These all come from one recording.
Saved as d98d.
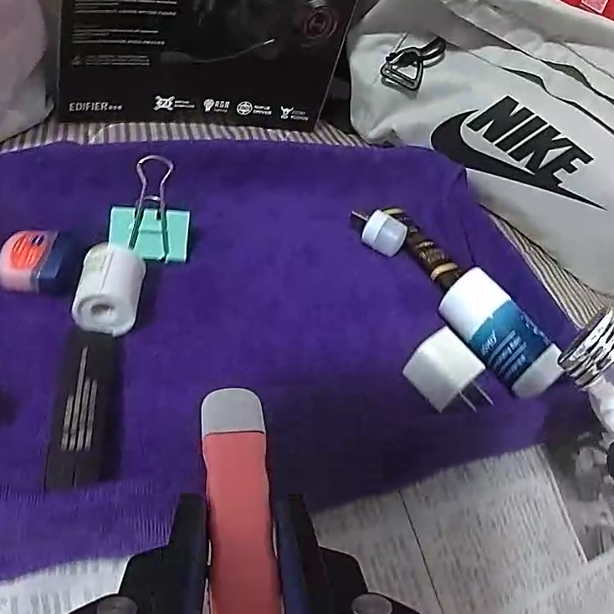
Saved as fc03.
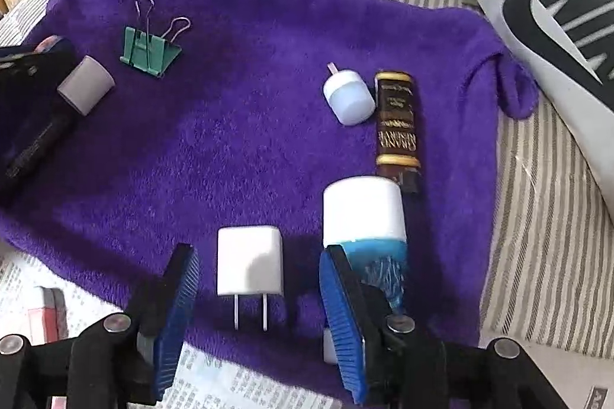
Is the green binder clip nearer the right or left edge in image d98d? Left
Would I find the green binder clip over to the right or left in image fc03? Left
